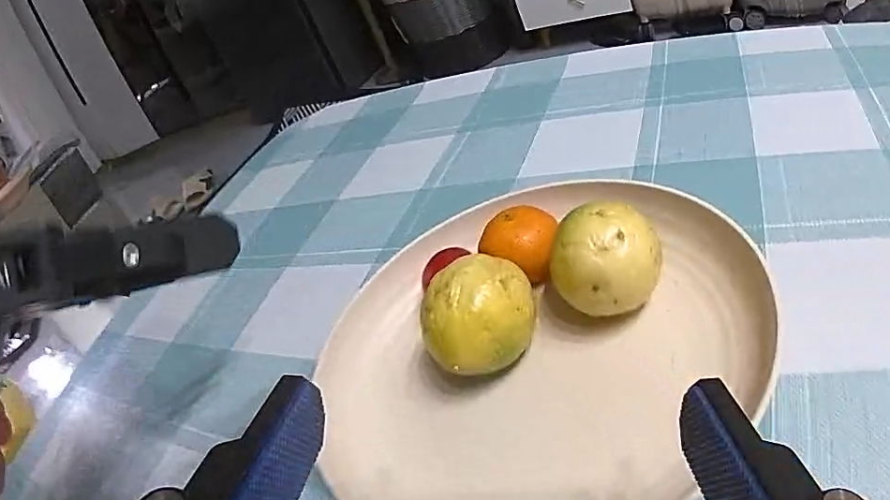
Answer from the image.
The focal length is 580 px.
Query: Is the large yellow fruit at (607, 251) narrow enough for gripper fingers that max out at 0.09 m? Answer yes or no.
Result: Yes
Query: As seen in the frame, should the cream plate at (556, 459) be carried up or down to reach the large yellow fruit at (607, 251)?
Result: up
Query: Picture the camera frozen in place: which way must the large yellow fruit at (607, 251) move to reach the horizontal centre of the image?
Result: left
